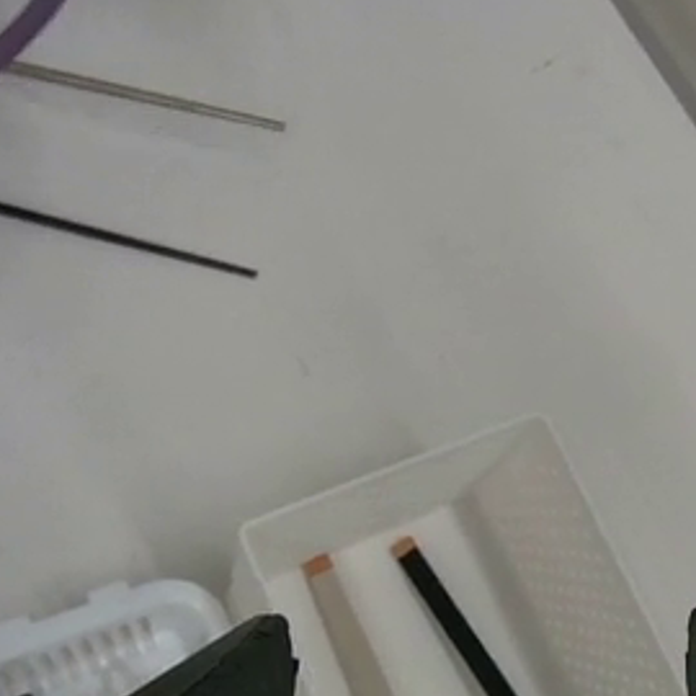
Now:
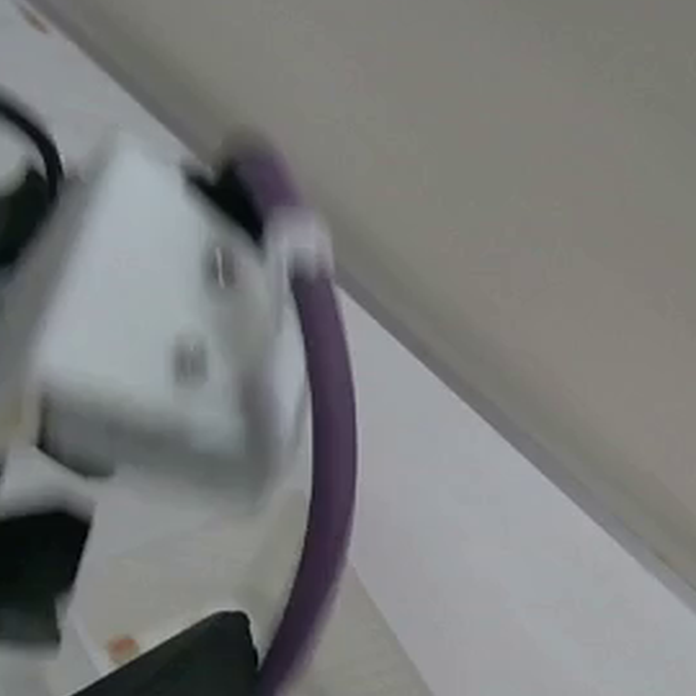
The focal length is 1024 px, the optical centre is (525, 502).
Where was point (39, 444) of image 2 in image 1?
moved
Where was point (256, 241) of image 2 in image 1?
moved
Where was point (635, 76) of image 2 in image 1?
out of view
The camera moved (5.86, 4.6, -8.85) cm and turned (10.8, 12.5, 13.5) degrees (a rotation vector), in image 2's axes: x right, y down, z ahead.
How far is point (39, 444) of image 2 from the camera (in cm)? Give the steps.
Same point in image 1: it moved, so can't triangulate
Depth by eye ~ 18.6 cm
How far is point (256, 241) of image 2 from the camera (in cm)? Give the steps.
Same point in image 1: it moved, so can't triangulate
Depth by eye ~ 19.5 cm
